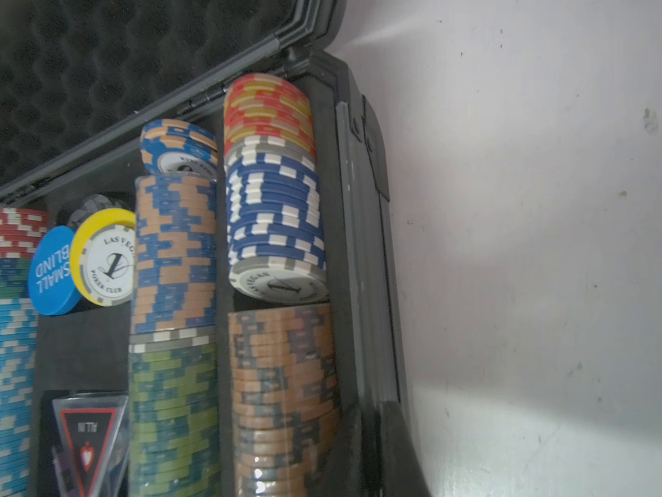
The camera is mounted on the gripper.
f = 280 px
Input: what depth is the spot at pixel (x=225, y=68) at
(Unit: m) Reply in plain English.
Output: Relative to the camera, the spot at pixel (x=225, y=68) sits at a depth of 0.124 m.
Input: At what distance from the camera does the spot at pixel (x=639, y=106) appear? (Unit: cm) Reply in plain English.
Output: The spot at pixel (x=639, y=106) is at a depth of 10.5 cm.
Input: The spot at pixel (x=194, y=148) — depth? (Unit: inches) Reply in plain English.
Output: Measured from the camera, the spot at pixel (x=194, y=148) is 5.0 in away.
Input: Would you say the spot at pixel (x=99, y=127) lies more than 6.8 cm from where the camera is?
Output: Yes.
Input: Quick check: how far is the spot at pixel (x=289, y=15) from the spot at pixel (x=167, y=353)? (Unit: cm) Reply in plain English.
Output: The real-world distance between the spot at pixel (x=289, y=15) and the spot at pixel (x=167, y=353) is approximately 13.1 cm.
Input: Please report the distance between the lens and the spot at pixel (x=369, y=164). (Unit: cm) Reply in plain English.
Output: From the viewpoint of this photo, the spot at pixel (x=369, y=164) is 11.2 cm away.
